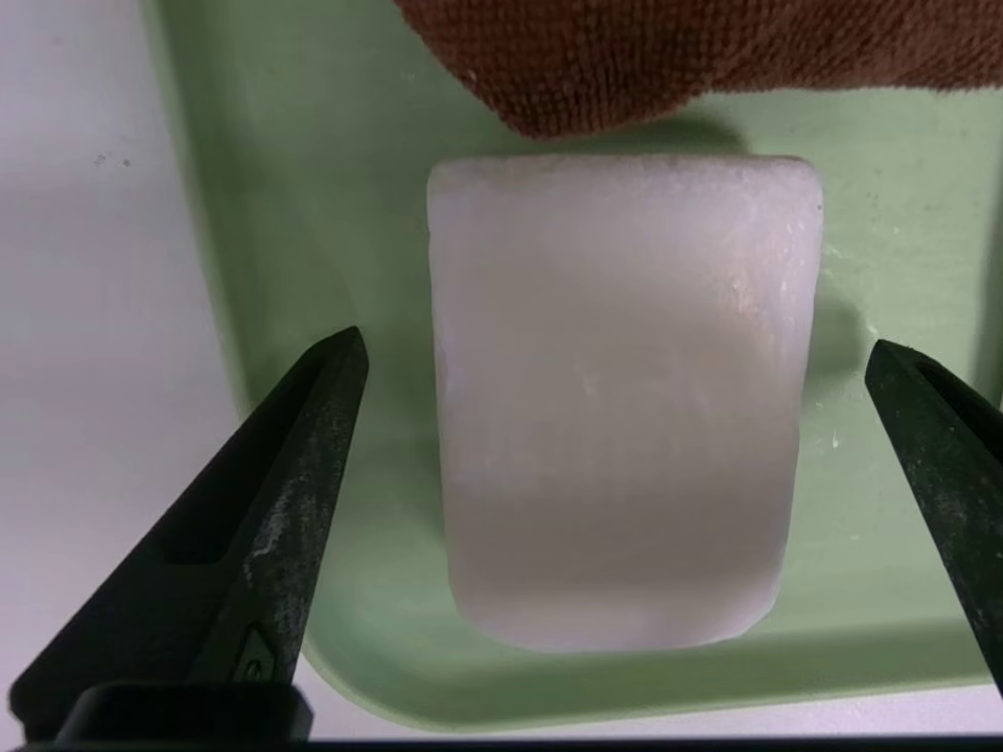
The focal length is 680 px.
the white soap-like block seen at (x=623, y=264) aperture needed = 56mm
